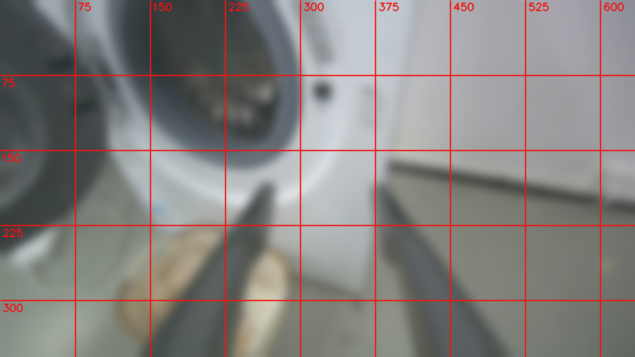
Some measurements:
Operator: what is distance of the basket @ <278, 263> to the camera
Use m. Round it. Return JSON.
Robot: {"answer_m": 0.50}
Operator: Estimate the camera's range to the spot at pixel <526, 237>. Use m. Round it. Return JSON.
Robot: {"answer_m": 0.69}
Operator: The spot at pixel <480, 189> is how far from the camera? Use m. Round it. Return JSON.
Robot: {"answer_m": 0.84}
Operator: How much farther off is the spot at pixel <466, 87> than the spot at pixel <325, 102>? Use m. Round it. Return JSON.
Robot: {"answer_m": 0.38}
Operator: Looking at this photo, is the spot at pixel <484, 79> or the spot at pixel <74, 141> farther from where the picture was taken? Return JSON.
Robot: {"answer": "spot at pixel <484, 79>"}
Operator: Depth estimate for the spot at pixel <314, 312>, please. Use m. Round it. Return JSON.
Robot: {"answer_m": 0.56}
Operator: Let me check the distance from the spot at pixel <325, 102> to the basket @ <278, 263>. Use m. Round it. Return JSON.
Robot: {"answer_m": 0.34}
